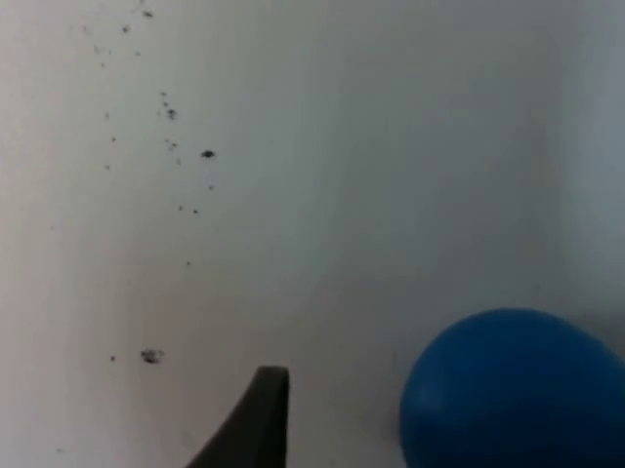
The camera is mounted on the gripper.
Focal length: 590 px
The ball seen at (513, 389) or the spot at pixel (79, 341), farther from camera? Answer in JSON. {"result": "spot at pixel (79, 341)"}
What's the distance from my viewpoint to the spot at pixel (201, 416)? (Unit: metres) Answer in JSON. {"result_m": 0.144}
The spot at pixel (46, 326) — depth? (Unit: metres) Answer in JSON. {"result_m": 0.144}
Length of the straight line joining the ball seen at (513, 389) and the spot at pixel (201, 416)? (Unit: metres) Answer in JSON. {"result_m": 0.076}
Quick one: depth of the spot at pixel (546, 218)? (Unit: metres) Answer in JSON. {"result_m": 0.132}
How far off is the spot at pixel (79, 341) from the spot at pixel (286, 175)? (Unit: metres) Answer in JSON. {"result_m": 0.064}
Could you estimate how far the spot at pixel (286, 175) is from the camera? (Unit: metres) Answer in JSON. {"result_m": 0.135}
